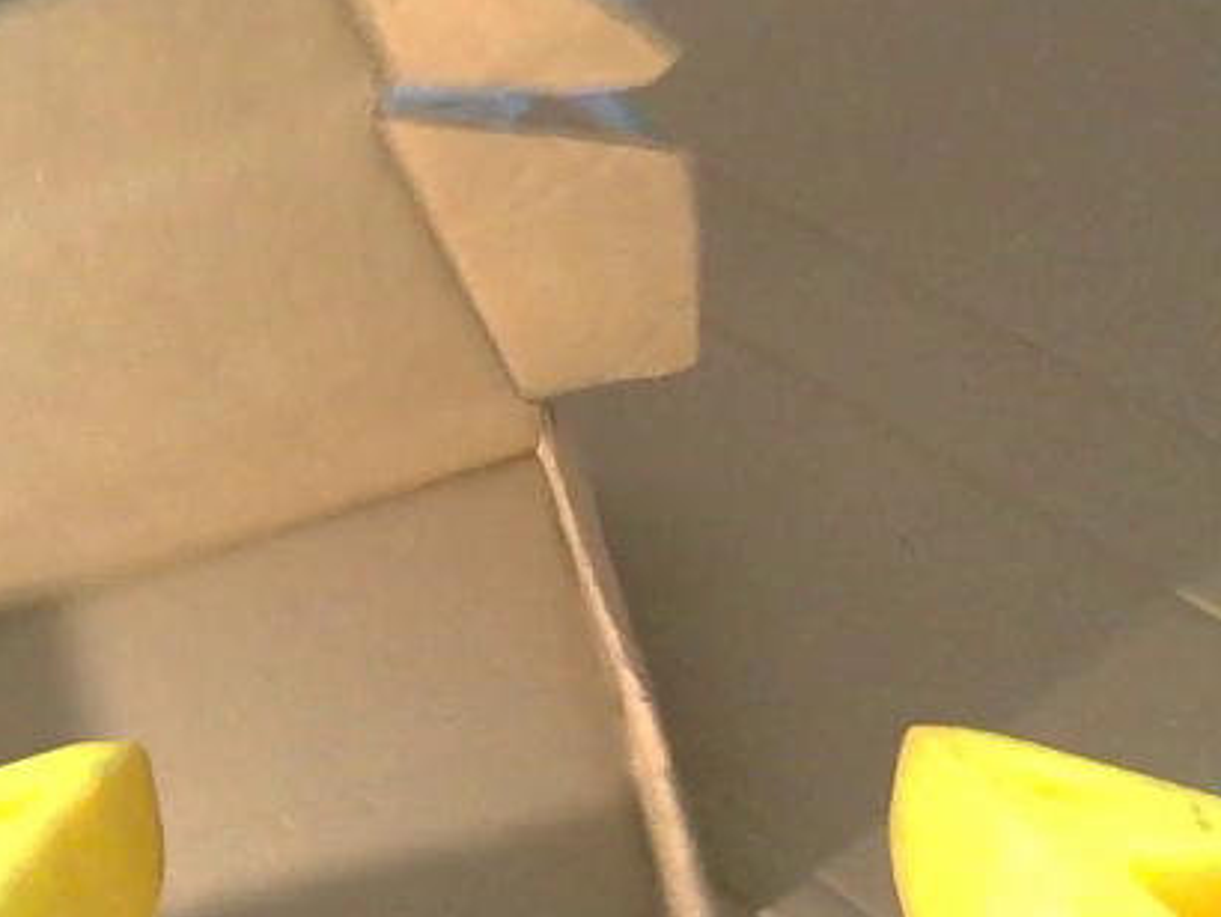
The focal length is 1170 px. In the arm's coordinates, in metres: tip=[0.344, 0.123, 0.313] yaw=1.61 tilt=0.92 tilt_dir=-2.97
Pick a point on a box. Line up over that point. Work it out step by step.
Box: at (64, 361)
Where the gripper would land: (684, 891)
Error right in the image ≈ -0.105 m
Error up in the image ≈ 0.091 m
Image right, in the arm's axes = (cos(yaw), sin(yaw)) = (cos(1.61), sin(1.61)) = (-0.039, 0.999)
Image up, in the arm's axes = (-sin(yaw), cos(yaw)) = (-0.999, -0.039)
Move = error right × image right + error up × image up = -0.105 × (-0.039, 0.999) + 0.091 × (-0.999, -0.039) = (-0.087, -0.108) m
New position = tip + move = (0.344, 0.123) + (-0.087, -0.108) = (0.257, 0.015) m
Length of the move = √((-0.087)² + (-0.108)²) = 0.139 m
Lined up to begin with (within 0.02 m)? 0.139 ≥ 0.02, so no
